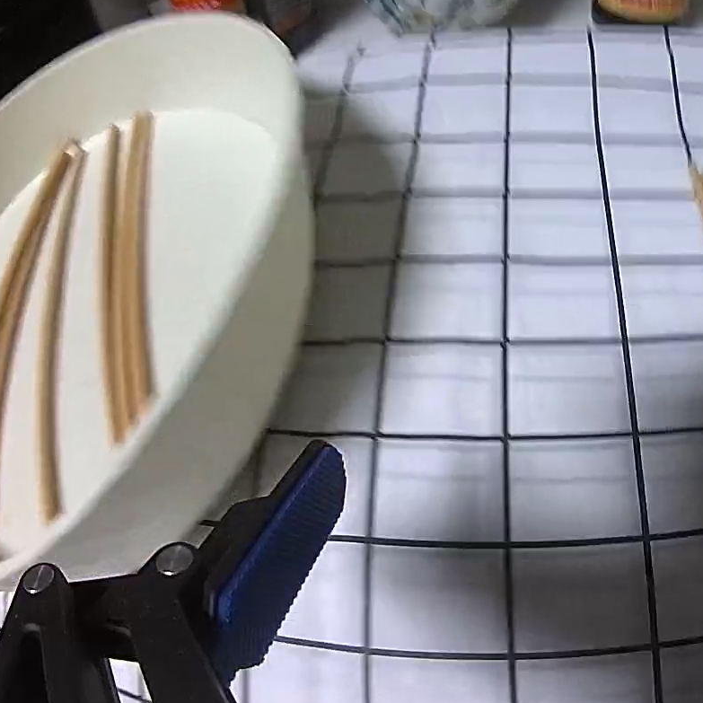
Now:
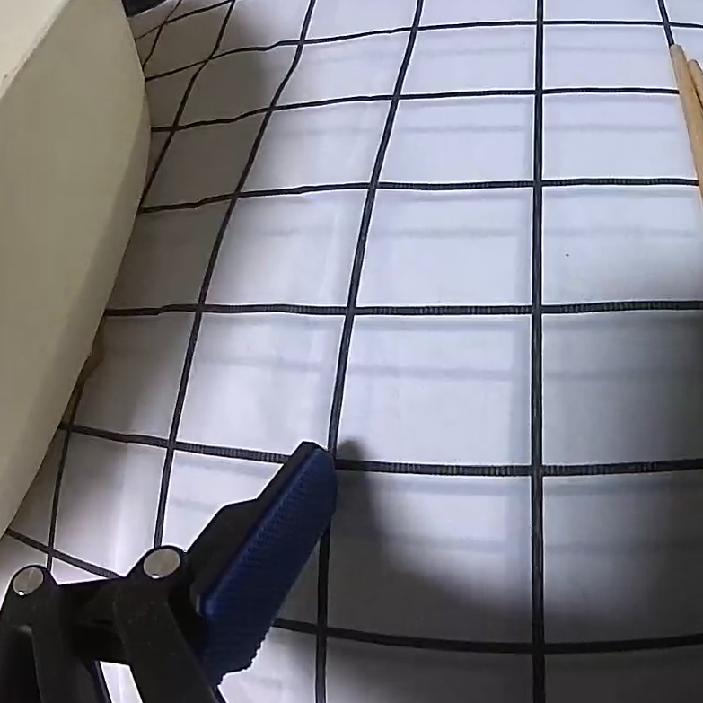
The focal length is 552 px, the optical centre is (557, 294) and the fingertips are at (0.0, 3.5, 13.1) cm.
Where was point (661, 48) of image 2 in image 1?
[682, 158]
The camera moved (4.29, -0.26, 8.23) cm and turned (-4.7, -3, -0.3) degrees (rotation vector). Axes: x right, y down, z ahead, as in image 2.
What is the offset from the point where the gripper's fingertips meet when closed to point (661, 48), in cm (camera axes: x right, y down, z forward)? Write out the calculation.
In image 1: (682, 158)
Lens distortion: too large to triangulate
Depth: about 18.1 cm
Right of the camera: about 3.7 cm
Down from the camera: about -8.8 cm
From the fingertips = (right, down, depth) - fingertips = (3.7, -8.8, 18.1) - (0.0, 3.5, 13.1) = (3.7, -12.3, 5.0) cm
Would closing now pinch that exact spot? no
